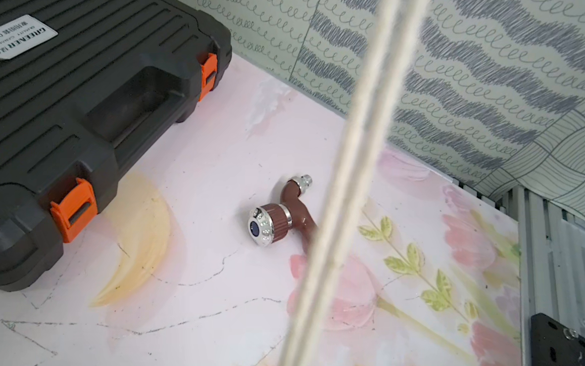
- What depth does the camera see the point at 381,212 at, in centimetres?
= 45.4
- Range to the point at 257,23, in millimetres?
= 585
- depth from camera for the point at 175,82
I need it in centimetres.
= 36.2
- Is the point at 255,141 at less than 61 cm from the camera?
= yes
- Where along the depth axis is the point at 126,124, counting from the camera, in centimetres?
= 35.5
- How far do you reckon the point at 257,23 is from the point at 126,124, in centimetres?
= 32.2
